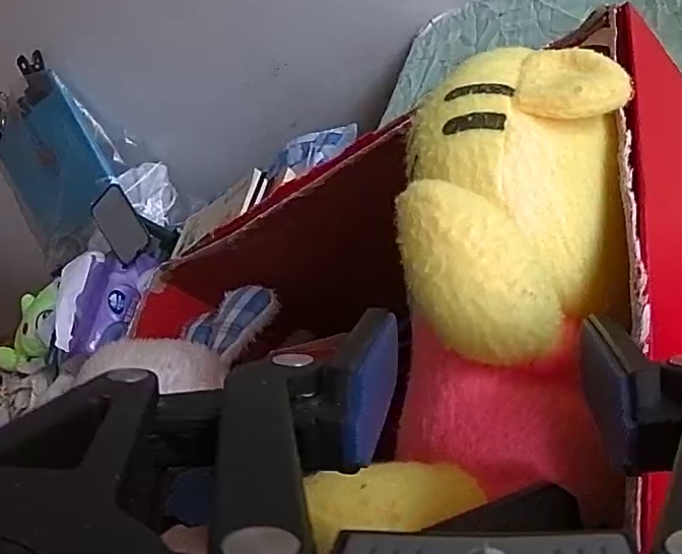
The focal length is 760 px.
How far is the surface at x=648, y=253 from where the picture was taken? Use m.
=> 0.163 metres
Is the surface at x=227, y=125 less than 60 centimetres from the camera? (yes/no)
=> no
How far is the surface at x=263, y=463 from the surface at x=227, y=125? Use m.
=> 0.866 metres
